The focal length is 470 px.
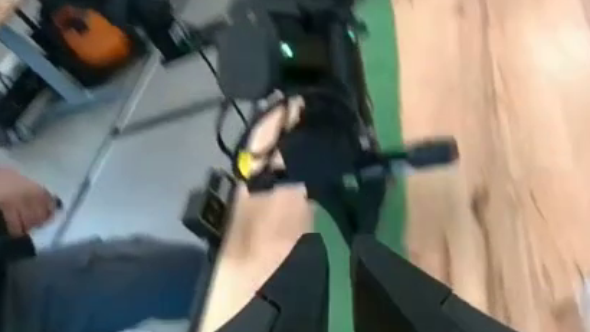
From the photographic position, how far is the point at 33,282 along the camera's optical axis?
2.916ft

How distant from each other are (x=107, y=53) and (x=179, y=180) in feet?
5.183

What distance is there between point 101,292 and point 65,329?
92 millimetres

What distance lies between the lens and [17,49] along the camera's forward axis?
2.912 meters

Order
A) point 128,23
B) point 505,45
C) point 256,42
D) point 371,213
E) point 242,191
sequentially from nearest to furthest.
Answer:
point 256,42
point 371,213
point 505,45
point 242,191
point 128,23

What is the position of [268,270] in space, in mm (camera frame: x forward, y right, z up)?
(479, -28, -109)

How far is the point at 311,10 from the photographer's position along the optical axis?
13.74 inches

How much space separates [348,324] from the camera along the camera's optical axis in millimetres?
397

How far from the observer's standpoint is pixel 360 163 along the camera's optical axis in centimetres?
38.1

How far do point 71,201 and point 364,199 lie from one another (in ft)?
8.024

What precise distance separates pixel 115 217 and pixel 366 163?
6.613 ft

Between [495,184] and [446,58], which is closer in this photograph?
[495,184]

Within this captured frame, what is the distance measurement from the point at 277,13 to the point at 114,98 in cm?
298.7

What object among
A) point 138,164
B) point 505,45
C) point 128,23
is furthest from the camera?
point 138,164

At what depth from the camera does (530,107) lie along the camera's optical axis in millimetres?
441

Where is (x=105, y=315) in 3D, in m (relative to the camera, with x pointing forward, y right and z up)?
(0.907, -0.374, -0.296)

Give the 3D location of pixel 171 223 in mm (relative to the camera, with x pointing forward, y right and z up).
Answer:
(1927, -512, -240)

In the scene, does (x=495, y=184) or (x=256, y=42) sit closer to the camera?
(x=256, y=42)

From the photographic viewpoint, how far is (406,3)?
65.4 centimetres

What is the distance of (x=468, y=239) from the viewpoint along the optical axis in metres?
0.390

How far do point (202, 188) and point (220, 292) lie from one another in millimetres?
119

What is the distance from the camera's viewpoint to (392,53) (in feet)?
1.963

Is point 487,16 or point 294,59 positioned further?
point 487,16
